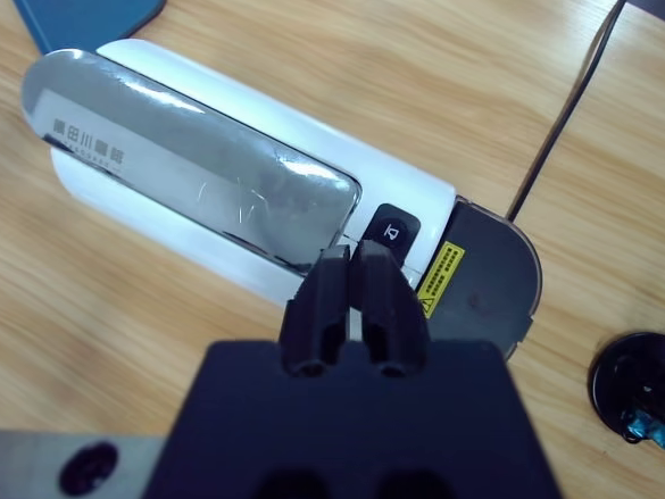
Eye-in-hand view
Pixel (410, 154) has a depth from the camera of 36.3 cm.
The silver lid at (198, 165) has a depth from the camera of 15.6 cm.
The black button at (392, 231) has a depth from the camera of 14.4 cm.
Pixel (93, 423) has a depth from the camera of 39.9 cm.
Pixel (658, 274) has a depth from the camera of 32.3 cm.
